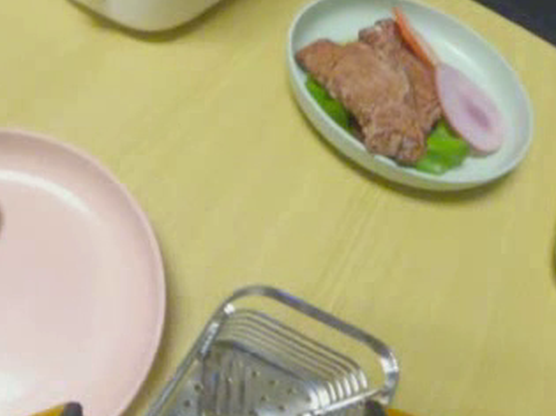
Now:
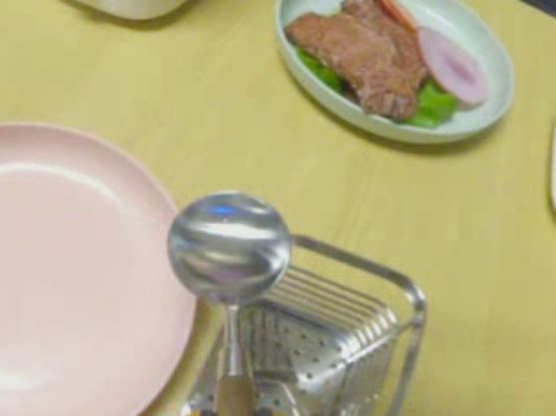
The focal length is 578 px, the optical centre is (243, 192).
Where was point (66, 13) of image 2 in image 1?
[72, 16]
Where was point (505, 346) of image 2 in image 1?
[483, 409]
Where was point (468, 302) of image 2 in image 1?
[453, 361]
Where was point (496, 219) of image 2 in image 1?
[495, 275]
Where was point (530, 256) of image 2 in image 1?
[523, 315]
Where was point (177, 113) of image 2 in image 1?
[171, 132]
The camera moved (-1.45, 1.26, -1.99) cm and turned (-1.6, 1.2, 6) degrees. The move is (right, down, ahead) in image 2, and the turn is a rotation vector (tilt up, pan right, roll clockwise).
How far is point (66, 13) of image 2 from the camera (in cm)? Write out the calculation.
Match in image 1: (72, 16)
Lens distortion: too large to triangulate
Depth ≈ 44.6 cm
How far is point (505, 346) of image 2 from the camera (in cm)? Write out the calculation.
Match in image 1: (483, 409)
Lens distortion: too large to triangulate
Depth ≈ 32.0 cm
